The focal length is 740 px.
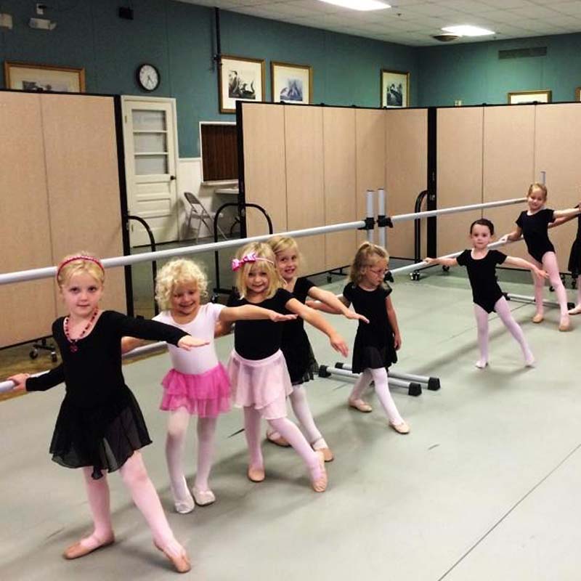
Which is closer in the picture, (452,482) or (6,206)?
(452,482)

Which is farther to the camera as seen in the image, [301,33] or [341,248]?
[301,33]

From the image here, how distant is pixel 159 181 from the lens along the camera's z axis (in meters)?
10.8

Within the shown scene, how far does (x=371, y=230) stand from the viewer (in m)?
4.59

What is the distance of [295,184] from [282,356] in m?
4.38

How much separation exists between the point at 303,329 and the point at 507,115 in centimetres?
510

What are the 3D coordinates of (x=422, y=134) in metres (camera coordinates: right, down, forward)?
(1.42, -1.68, 7.94)

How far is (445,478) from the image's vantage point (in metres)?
3.08

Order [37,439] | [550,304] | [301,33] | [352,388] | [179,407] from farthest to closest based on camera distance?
[301,33]
[550,304]
[352,388]
[37,439]
[179,407]

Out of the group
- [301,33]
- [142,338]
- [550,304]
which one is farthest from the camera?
[301,33]

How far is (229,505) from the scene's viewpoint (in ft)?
9.50

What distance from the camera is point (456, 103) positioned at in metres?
15.0

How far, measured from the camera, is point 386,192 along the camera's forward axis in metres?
8.34

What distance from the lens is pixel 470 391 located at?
13.8 ft

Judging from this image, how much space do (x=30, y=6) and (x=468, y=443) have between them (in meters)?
7.53

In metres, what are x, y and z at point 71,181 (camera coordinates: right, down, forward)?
(-1.55, -0.77, 5.22)

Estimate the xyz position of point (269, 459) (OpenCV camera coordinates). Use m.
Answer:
(-0.10, 0.76, 3.32)

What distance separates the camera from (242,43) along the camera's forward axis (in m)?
11.3

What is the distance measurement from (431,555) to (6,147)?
3.79m

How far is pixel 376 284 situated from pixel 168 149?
25.3ft

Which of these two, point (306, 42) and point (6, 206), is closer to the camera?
point (6, 206)

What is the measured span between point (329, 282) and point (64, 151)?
3.33 meters

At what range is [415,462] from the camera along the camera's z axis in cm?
326
